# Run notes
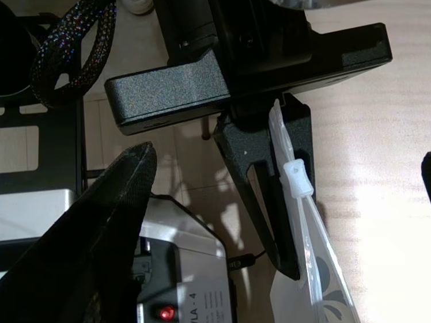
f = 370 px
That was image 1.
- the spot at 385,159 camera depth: 24.5 cm
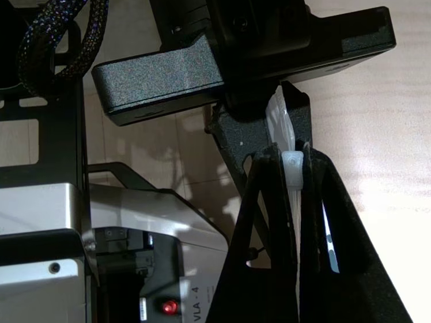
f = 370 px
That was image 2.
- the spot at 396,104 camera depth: 24.5 cm
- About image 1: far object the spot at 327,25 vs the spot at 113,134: the spot at 113,134
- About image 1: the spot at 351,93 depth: 26.0 cm
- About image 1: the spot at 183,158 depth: 107.2 cm
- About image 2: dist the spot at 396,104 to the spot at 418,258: 10.5 cm
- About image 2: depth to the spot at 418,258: 22.0 cm
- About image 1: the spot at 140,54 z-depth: 118.3 cm
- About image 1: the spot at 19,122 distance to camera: 47.0 cm
